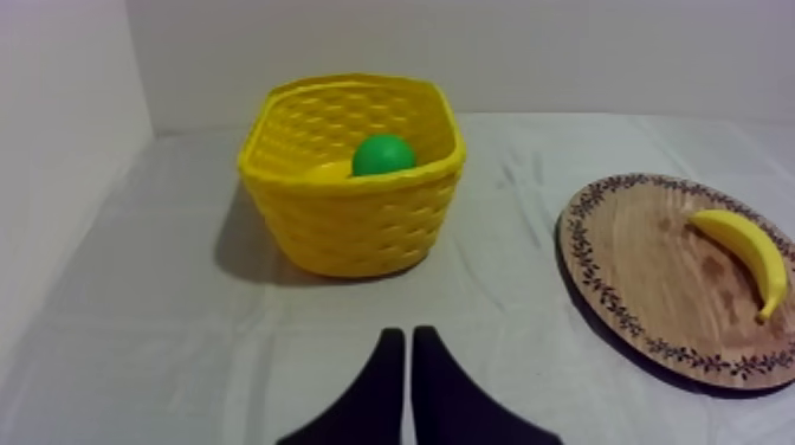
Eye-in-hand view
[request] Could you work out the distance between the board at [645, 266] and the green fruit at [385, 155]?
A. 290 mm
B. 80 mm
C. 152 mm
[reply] A. 290 mm
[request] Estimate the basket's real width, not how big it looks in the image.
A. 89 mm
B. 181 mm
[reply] B. 181 mm
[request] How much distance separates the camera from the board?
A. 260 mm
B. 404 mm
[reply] B. 404 mm
